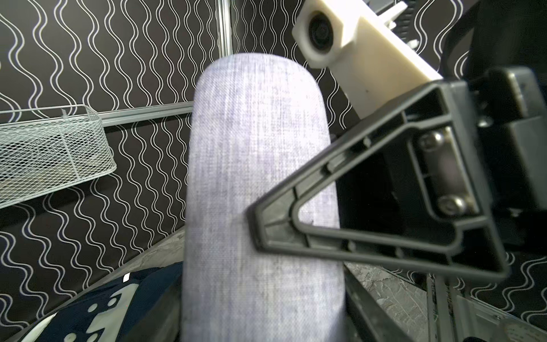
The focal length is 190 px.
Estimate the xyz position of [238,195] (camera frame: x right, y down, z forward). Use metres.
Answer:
(-0.012, 0.010, 0.069)

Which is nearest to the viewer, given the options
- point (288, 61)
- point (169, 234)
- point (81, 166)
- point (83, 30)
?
point (288, 61)

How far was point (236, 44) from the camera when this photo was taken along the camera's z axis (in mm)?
696

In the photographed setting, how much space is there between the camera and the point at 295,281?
66 mm

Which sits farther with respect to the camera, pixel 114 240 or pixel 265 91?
pixel 114 240

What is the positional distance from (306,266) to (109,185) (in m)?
0.628

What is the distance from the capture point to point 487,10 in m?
0.085

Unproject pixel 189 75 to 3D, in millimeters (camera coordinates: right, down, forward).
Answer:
(-262, -267, 612)

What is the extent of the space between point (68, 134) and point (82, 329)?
317mm

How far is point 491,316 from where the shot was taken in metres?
0.446

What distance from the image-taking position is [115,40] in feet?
1.455

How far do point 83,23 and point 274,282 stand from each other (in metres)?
0.602

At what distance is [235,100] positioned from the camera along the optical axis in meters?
0.076

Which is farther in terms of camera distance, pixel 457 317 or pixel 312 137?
pixel 457 317

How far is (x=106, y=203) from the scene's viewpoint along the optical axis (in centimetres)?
51.5

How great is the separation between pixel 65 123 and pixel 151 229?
1.278 ft

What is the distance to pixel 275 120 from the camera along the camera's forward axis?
0.250 feet

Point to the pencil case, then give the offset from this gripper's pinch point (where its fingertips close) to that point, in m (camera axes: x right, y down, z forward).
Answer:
(257, 177), offset (-0.005, -0.046, -0.025)
